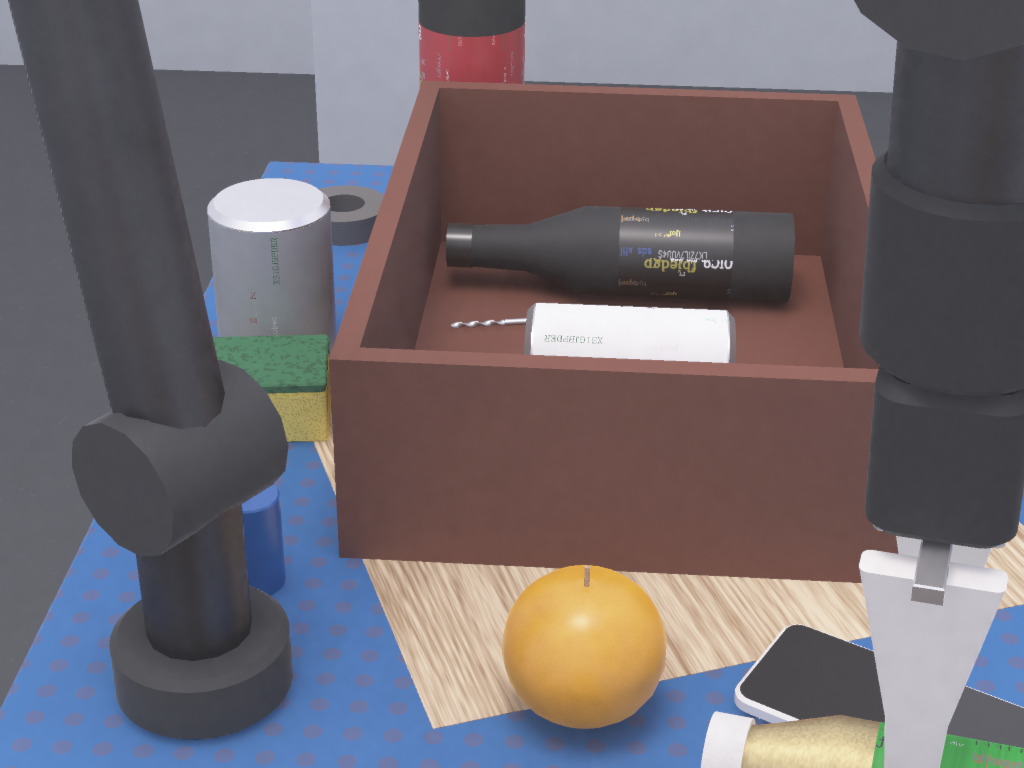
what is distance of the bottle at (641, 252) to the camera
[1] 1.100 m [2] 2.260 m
1
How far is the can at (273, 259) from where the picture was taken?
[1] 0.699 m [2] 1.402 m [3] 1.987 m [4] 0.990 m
4
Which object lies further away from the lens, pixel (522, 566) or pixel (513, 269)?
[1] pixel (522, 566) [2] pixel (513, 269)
2
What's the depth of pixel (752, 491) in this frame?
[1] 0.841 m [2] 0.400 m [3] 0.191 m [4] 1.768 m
1
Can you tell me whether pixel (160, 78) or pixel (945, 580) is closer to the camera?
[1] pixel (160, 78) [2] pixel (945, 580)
2
